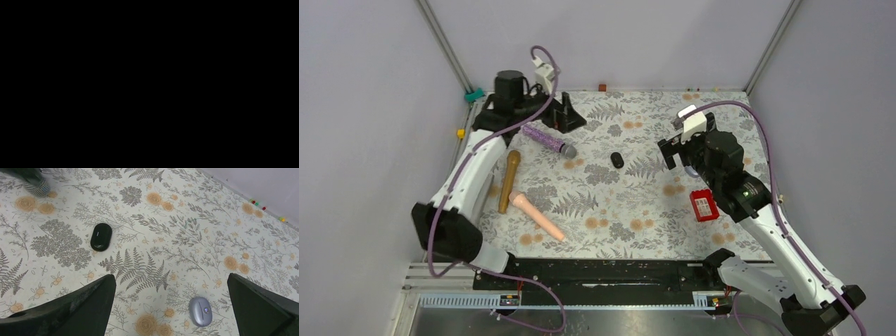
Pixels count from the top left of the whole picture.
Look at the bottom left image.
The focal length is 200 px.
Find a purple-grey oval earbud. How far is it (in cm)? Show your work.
Pixel: (200, 311)
Edges: (196, 296), (205, 326)
Size in the image = √((205 - 196)² + (326 - 296)²) = 31 px
Real size ≈ 6.4 cm
Depth = focal length × real size / size in the image = 200 × 6.4 / 31 = 41.3 cm
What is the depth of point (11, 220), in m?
0.405
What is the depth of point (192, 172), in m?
0.599
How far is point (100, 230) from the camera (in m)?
0.429
